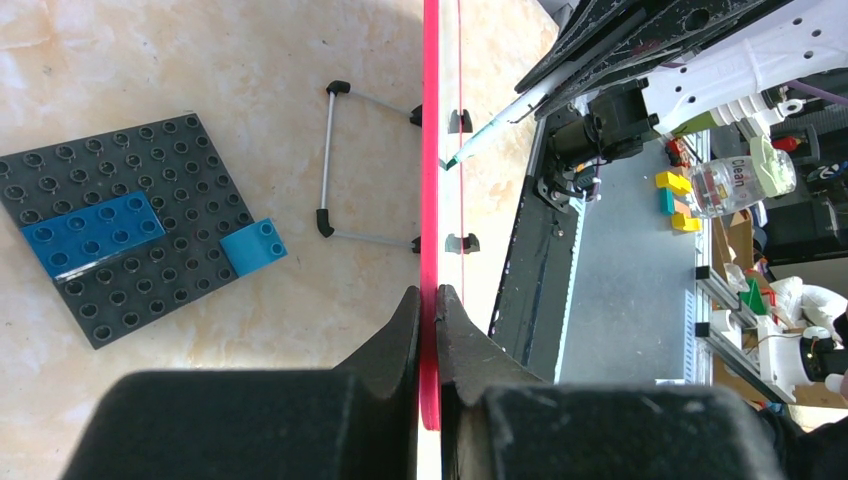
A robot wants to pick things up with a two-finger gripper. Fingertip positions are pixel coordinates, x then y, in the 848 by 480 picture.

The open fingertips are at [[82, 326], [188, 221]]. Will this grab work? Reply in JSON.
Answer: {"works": false, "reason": "slips"}

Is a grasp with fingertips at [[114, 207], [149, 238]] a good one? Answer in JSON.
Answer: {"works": false, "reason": "too_narrow"}

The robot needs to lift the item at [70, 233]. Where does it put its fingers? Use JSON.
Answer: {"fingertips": [[75, 197], [120, 275]]}

